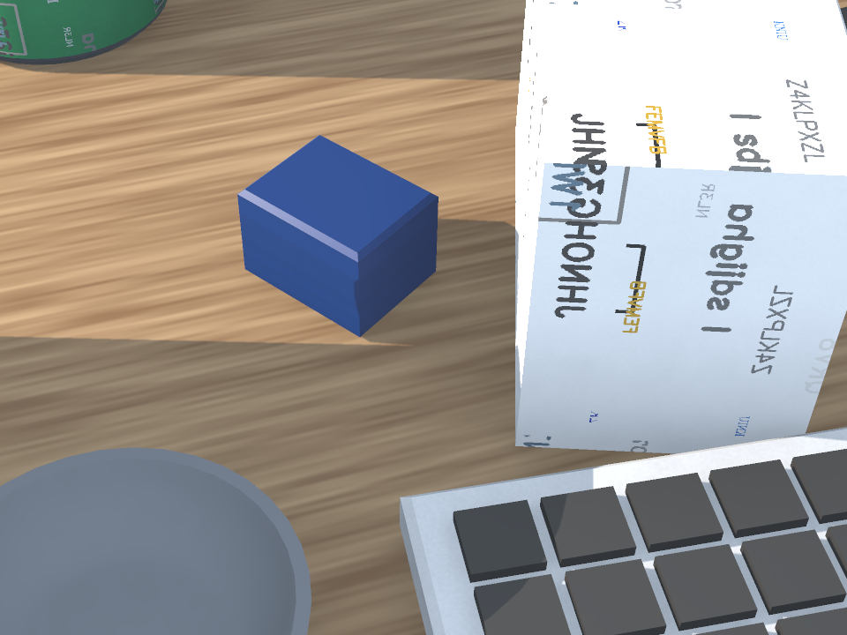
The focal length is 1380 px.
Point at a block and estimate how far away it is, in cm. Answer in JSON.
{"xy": [339, 234], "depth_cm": 33.2}
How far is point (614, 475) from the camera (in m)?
0.300
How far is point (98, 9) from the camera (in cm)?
41.6
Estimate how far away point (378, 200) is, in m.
0.341
